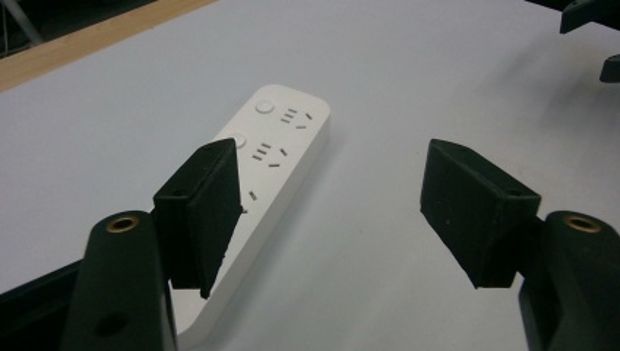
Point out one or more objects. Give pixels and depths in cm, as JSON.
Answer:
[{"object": "strip", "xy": [282, 135], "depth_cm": 24.2}]

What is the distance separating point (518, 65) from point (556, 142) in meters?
0.117

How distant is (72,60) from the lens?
14.62 inches

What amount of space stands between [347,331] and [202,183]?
0.494 feet

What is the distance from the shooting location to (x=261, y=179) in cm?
21.8

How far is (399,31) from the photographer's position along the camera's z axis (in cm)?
39.2

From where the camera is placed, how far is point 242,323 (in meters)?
0.192

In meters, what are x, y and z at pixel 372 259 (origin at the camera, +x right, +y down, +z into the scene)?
(0.042, 0.057, 0.217)

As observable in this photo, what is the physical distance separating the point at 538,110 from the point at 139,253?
36.7cm

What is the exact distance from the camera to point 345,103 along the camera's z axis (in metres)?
0.311

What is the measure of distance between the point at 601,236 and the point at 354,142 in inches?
8.61

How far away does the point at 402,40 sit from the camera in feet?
1.246

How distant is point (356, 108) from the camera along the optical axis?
1.007 feet

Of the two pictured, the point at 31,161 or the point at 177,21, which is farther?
the point at 177,21

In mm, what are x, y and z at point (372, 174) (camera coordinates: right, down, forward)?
(51, -1, 260)

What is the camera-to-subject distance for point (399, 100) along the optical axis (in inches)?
12.42

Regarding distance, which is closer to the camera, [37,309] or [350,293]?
[37,309]

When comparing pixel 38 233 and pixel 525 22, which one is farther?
pixel 525 22
